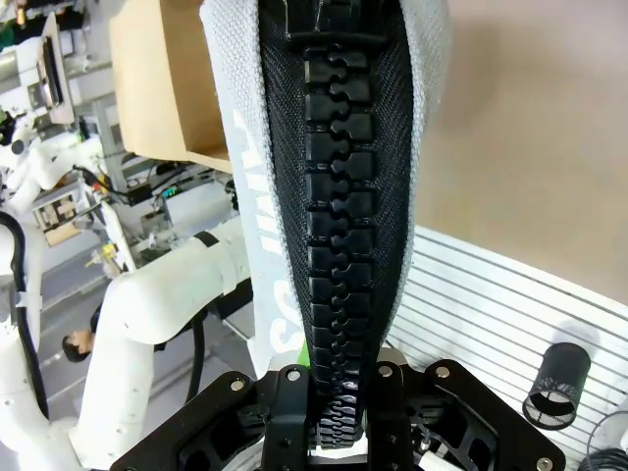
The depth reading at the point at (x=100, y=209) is 213.5 centimeters.
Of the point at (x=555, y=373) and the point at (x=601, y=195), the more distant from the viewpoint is the point at (x=555, y=373).
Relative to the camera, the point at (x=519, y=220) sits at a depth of 26.3 centimeters.
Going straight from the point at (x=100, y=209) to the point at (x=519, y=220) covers 248.7 centimeters.
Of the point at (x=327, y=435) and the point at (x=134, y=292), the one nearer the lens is the point at (x=327, y=435).
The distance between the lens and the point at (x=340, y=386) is 9.6 centimeters.
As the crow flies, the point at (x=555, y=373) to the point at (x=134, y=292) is 59.1 centimeters.
